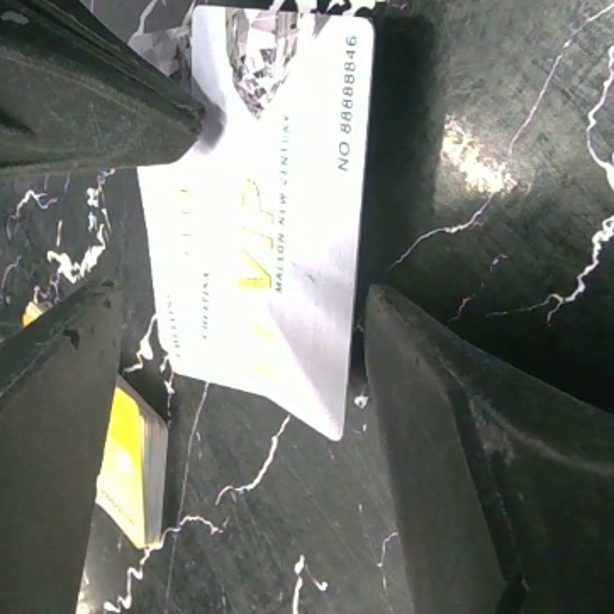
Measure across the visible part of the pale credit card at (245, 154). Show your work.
Physical span ≈ 8.9 cm
Edge pixels: (229, 385), (255, 11)
Span in the image = √((255 − 229)² + (385 − 11)²) = 375 px
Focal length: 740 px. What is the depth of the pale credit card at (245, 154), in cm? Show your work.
Distance = focal length × physical span ÷ span in the image = 740 × 8.9 ÷ 375 = 17.6 cm
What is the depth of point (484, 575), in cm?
7.7
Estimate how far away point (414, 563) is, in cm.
10.8
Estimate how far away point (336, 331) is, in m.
0.150
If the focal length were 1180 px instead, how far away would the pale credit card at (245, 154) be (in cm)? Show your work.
Distance = focal length × physical span ÷ span in the image = 1180 × 8.9 ÷ 375 = 28.0 cm
